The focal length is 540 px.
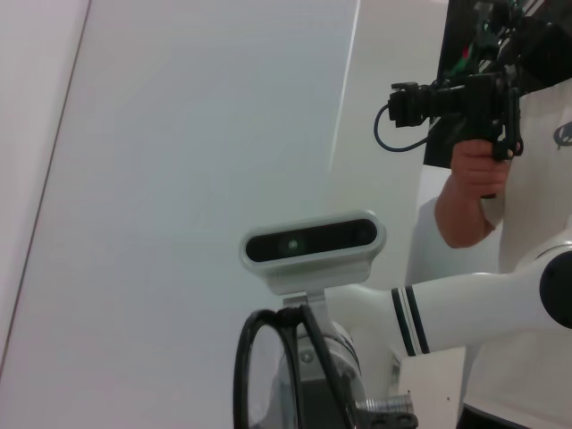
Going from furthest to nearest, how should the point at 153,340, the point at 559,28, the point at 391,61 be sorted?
the point at 391,61, the point at 559,28, the point at 153,340

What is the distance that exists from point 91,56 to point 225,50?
7.44 inches

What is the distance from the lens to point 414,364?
67.06 inches

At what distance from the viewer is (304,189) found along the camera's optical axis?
76.0 centimetres

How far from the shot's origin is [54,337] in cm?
75.7

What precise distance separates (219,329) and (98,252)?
0.200 m

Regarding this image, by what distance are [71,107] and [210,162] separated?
0.209m

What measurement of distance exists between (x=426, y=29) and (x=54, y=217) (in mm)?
1677

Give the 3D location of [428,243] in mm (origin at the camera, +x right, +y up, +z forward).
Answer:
(570, -101, 2106)

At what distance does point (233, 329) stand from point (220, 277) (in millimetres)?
74

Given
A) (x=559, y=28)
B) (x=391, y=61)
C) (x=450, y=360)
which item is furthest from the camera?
(x=391, y=61)

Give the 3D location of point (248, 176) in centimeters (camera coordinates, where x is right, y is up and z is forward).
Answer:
(-4.4, 5.7, 76.1)

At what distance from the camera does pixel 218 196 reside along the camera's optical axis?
0.761m

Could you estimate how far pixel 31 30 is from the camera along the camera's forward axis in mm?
665

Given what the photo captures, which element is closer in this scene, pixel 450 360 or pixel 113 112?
pixel 113 112

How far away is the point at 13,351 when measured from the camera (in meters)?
0.757

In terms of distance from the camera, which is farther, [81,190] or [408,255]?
[408,255]

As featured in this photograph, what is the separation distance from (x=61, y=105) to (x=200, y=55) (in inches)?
8.12

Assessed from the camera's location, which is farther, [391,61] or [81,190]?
[391,61]

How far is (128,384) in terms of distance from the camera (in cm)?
74.7

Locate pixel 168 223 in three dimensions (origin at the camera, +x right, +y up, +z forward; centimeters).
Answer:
(-15.7, -0.9, 76.1)

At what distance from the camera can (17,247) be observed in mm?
740

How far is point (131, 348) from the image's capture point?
75.2 cm
